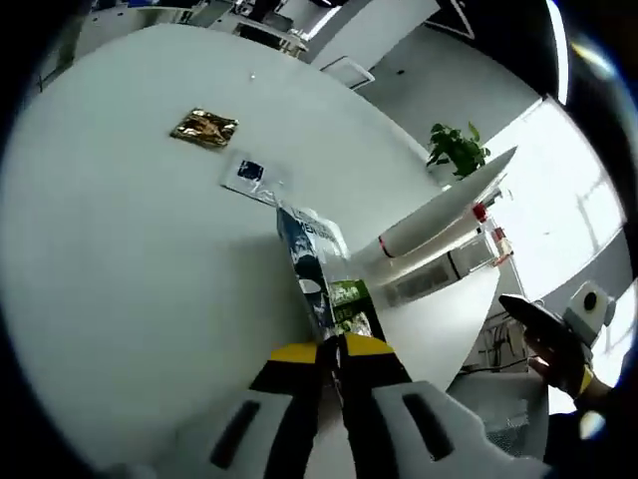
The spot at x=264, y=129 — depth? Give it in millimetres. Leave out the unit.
241
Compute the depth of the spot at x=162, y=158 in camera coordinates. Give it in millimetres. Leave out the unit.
134
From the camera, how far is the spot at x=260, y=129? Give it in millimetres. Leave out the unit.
236
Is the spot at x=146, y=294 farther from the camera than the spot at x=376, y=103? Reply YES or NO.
NO
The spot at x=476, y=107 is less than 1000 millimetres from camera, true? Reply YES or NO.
NO
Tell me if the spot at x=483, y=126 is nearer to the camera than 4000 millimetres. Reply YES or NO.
YES
